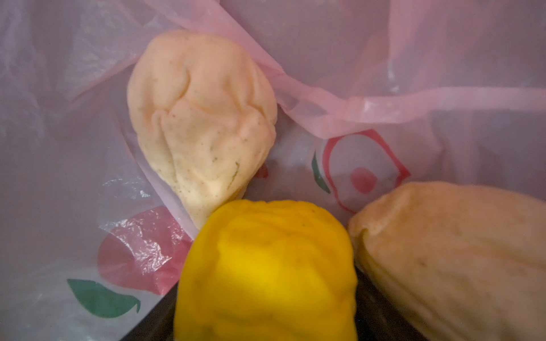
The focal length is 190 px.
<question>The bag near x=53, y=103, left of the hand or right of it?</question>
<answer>left</answer>
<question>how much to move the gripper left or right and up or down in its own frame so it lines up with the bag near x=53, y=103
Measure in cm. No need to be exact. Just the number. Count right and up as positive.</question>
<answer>-18, 6</answer>
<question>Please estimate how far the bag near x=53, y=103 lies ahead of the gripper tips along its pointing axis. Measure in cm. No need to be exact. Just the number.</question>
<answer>10</answer>
